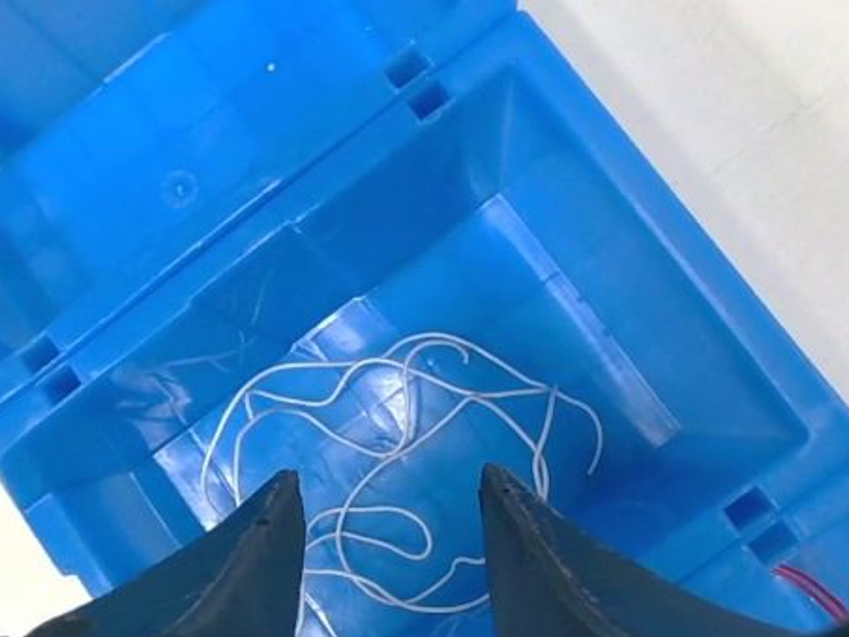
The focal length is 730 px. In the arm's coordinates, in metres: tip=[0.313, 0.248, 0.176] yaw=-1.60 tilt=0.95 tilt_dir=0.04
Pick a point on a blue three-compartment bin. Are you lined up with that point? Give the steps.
Blue three-compartment bin: pixel (143, 173)
Where the gripper would land if lowered straight down: (433, 464)
Offset right in the image ≈ -0.130 m
Offset up in the image ≈ 0.131 m
Image right, in the arm's axes = (cos(yaw), sin(yaw)) = (cos(-1.60), sin(-1.60)) = (-0.029, -1.000)
Image up, in the arm's axes = (-sin(yaw), cos(yaw)) = (1.000, -0.029)
Move = offset right × image right + offset up × image up = -0.130 × (-0.029, -1.000) + 0.131 × (1.000, -0.029) = (0.135, 0.126) m
Target = tip + move = (0.313, 0.248) + (0.135, 0.126) = (0.448, 0.374) m
Distance to move = √(0.135² + 0.126²) = 0.185 m
Lined up (within 0.02 m)? 0.185 ≥ 0.02, so no
